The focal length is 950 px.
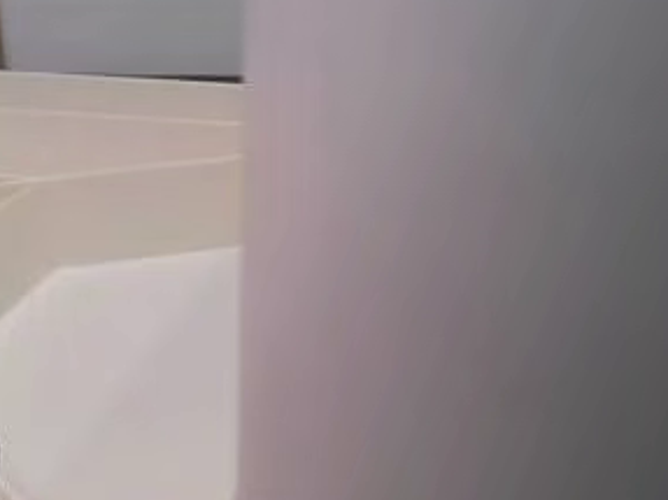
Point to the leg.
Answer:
(555, 333)

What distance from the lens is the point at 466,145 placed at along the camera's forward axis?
0.142ft

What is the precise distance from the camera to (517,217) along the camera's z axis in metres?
0.043

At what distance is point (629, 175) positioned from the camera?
0.041 meters

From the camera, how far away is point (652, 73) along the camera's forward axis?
0.040m

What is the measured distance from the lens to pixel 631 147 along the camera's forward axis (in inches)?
1.62

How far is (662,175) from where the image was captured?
0.136 ft

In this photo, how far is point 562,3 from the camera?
40 millimetres
